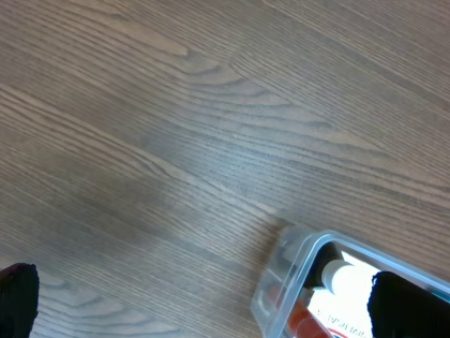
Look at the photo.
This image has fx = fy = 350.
**Would you say the container at (276,310) is left or right of the gripper?**
Right, no doubt.

**For alignment with the container at (276,310), how much vertical motion in the tool frame does the gripper need? Roughly is fine.**
A correction of 182 mm down.

